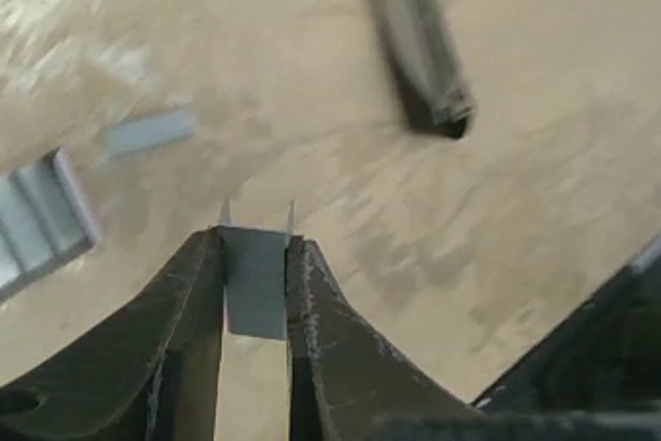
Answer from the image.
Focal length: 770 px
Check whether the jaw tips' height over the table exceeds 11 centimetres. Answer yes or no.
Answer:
yes
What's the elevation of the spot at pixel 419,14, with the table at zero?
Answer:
Relative to the table, the height of the spot at pixel 419,14 is 2.6 centimetres.
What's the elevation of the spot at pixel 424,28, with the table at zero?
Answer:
Relative to the table, the height of the spot at pixel 424,28 is 2.7 centimetres.
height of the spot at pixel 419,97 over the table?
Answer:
Relative to the table, the height of the spot at pixel 419,97 is 1.6 centimetres.
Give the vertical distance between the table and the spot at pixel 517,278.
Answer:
Measured up from the table, the spot at pixel 517,278 is at 0.0 centimetres.
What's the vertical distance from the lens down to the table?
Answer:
The camera is 28.1 centimetres above the table.
